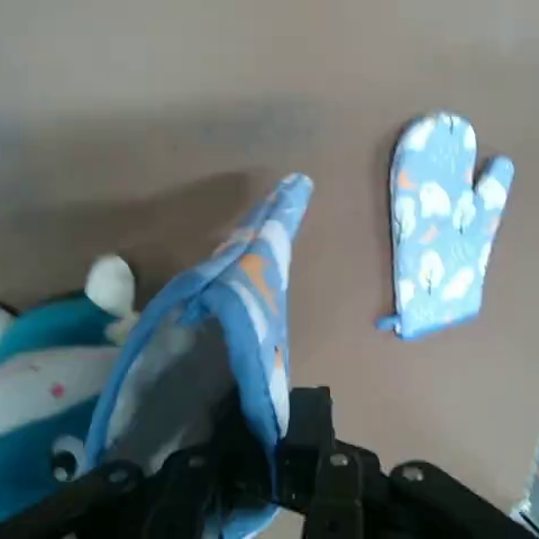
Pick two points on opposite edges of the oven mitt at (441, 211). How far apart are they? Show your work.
Physical span ≈ 25.8 cm
Edge pixels: (409, 338), (464, 120)
Span in the image = √((464 − 409)² + (338 − 120)²) = 225 px
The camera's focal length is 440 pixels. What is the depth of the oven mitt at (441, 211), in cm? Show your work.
Depth = focal length × physical span ÷ span in the image = 440 × 25.8 ÷ 225 = 50.5 cm
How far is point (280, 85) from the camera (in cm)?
37.7
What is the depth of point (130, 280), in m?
0.36
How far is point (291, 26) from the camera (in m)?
0.36
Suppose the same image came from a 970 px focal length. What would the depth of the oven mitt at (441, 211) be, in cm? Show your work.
Depth = focal length × physical span ÷ span in the image = 970 × 25.8 ÷ 225 = 111.2 cm
